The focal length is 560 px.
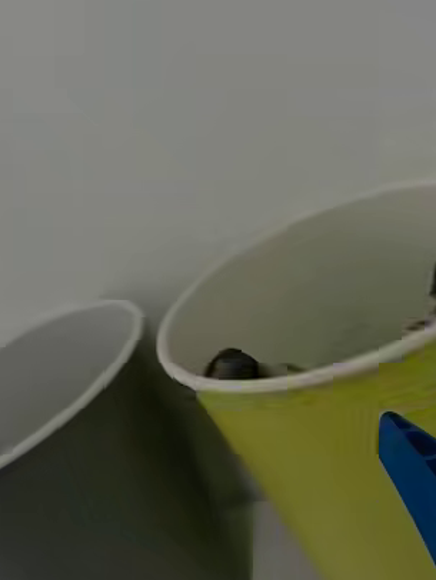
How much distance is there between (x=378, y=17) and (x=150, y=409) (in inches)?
10.78

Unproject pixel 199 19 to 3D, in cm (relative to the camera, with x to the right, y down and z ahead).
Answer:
(-1.2, -17.1, 34.7)

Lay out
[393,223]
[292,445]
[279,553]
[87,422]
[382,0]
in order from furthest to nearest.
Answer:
1. [279,553]
2. [393,223]
3. [382,0]
4. [87,422]
5. [292,445]

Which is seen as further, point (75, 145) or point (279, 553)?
point (279, 553)

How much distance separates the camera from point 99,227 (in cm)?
40.5

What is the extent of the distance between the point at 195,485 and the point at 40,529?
11.9 cm

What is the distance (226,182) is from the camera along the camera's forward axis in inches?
15.03

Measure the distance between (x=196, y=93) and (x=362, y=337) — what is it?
8.15 inches

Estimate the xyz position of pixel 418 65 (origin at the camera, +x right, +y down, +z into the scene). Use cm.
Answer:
(12.0, -13.6, 34.3)

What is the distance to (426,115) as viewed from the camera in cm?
35.4

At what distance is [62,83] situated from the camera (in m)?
0.37

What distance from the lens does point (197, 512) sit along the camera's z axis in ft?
1.27

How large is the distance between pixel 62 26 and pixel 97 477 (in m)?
0.29

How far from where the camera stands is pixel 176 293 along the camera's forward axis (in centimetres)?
42.5

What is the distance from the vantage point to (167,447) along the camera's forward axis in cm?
36.5

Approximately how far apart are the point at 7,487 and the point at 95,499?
0.168 ft

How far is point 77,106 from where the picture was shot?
0.38 m

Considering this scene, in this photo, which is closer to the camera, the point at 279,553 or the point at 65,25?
the point at 65,25

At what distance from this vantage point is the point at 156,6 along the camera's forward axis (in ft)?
1.14

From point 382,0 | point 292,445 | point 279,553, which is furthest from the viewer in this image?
point 279,553

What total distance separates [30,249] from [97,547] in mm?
217

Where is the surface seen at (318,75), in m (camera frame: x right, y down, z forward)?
(0.062, -0.134, 0.349)

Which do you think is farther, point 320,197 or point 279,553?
point 279,553
